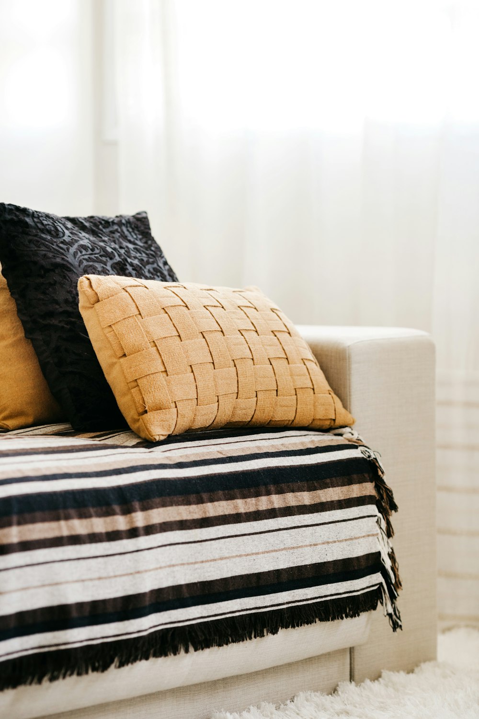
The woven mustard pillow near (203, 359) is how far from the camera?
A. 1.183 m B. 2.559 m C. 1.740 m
C. 1.740 m
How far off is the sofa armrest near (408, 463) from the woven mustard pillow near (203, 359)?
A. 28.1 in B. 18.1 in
B. 18.1 in
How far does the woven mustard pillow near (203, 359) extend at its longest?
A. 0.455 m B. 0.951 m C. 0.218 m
A. 0.455 m
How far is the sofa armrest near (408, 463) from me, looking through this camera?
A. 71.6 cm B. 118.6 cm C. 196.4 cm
C. 196.4 cm
